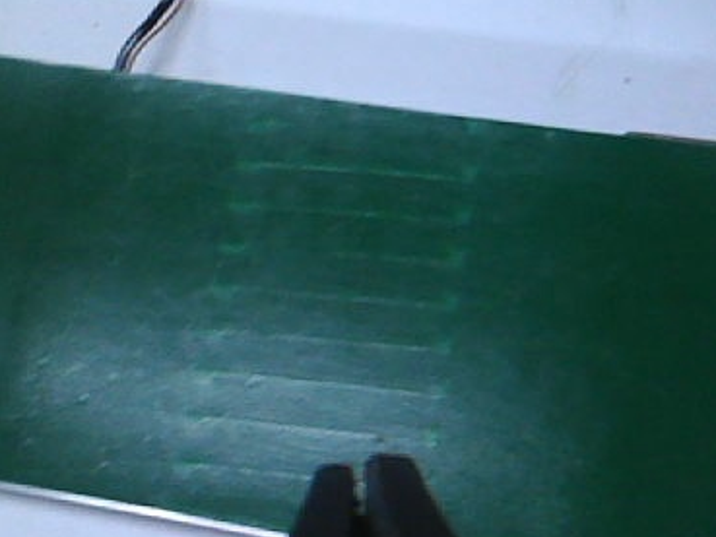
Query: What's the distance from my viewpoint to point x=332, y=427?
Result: About 289 millimetres.
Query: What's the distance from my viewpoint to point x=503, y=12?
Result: About 404 millimetres.
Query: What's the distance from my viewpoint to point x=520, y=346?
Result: About 292 millimetres.
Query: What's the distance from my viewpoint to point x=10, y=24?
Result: About 423 millimetres.
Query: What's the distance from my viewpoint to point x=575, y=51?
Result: About 396 millimetres.
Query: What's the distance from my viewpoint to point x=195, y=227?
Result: About 312 millimetres.
